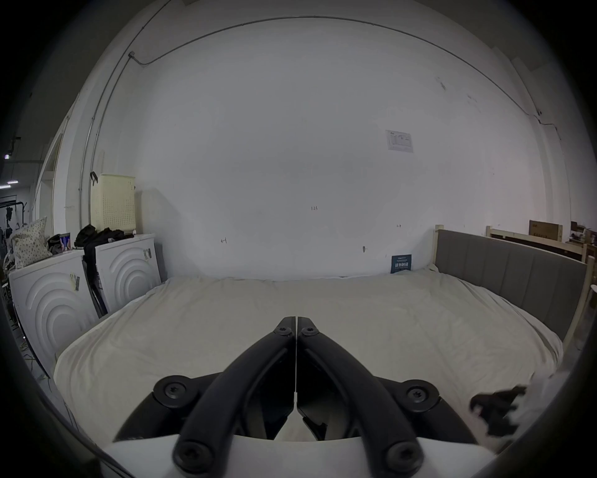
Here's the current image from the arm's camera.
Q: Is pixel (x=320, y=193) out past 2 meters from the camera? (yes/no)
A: no
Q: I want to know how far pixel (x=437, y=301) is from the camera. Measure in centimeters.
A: Pixel (x=437, y=301) sits about 64.1 centimeters away.
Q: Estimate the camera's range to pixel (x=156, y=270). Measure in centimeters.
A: About 109.1 centimeters from the camera.
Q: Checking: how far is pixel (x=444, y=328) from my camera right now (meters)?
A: 0.457 meters, roughly.
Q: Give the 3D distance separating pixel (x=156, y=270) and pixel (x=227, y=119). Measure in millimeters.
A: The distance is about 1287 millimeters.
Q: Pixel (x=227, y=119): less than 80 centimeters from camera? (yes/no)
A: no
